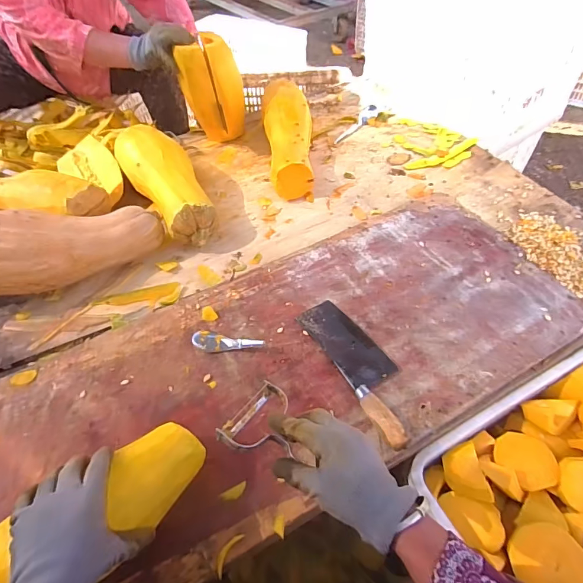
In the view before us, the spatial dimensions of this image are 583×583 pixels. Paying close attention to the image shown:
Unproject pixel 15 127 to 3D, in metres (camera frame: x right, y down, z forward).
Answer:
(-0.923, -0.548, 1.302)

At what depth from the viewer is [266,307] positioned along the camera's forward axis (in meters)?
0.692

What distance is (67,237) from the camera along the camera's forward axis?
68.6 cm

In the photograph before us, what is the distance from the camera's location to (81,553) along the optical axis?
357 millimetres

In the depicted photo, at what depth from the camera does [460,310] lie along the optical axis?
68.0cm

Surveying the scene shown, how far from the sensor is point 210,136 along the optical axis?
107.4cm

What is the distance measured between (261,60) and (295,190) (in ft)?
4.072

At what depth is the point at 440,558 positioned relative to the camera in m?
0.308

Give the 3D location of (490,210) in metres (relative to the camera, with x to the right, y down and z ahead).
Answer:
(0.438, -0.179, 0.858)

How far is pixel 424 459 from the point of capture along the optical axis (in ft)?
1.796

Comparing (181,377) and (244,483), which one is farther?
(181,377)

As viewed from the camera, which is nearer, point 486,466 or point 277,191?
point 486,466

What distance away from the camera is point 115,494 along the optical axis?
0.413 m

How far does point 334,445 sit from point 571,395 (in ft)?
1.657

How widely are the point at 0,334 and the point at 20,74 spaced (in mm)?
943

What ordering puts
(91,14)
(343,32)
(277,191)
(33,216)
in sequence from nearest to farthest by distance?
(33,216), (277,191), (91,14), (343,32)

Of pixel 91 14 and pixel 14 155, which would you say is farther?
pixel 14 155

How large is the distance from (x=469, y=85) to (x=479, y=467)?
1001 millimetres

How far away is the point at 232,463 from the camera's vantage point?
20.83 inches

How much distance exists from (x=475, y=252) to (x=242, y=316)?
46.8 cm

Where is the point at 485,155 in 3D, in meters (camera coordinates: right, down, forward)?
(0.481, -0.337, 0.968)

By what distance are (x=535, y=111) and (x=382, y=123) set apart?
400 mm

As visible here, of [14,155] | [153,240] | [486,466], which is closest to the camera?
[486,466]
